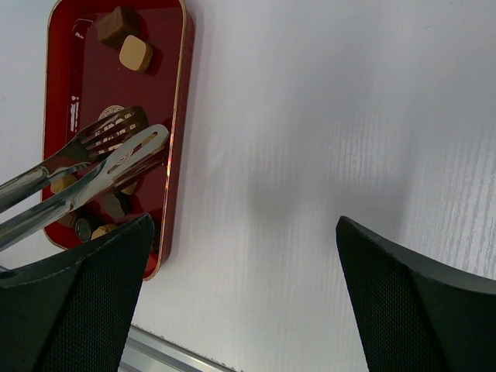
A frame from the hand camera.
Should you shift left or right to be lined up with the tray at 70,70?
left

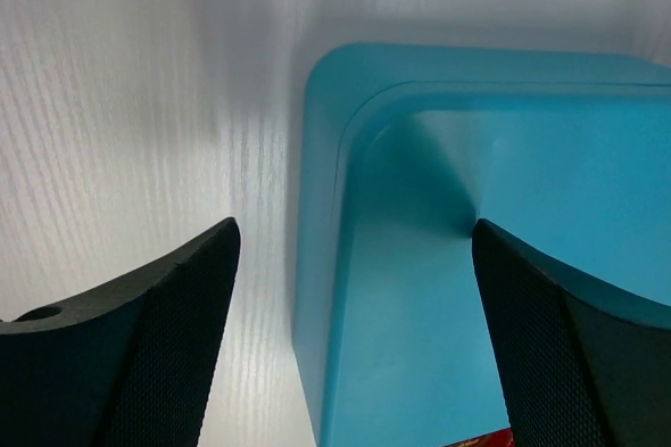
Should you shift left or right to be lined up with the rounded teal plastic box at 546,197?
right

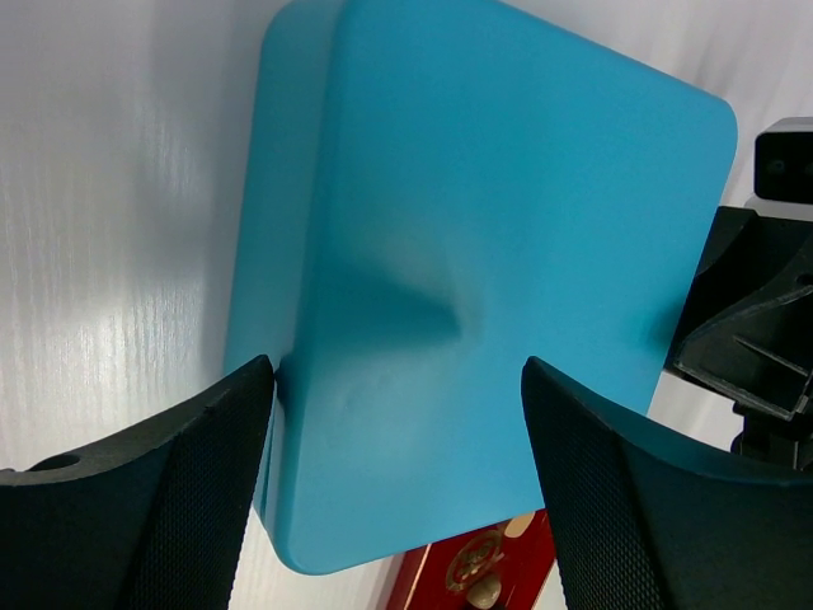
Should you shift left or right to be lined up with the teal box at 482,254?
right

